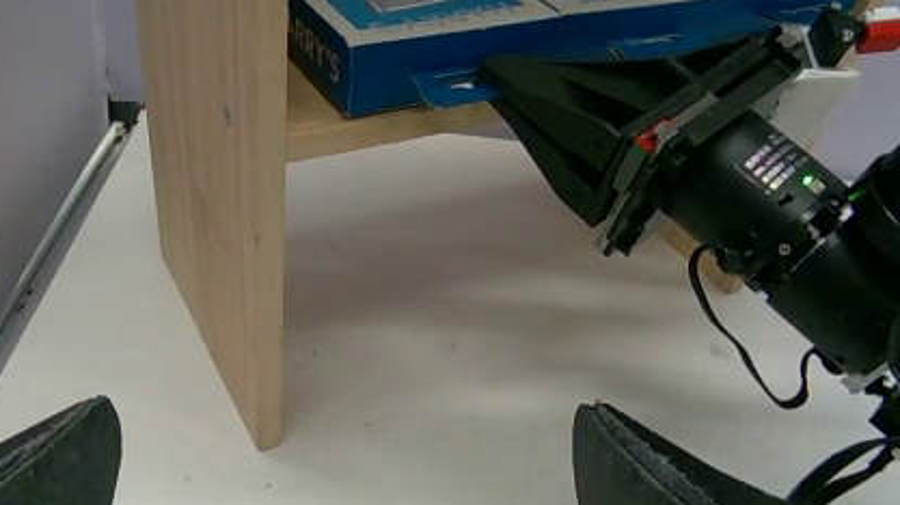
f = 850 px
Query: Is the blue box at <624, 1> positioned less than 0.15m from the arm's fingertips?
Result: no
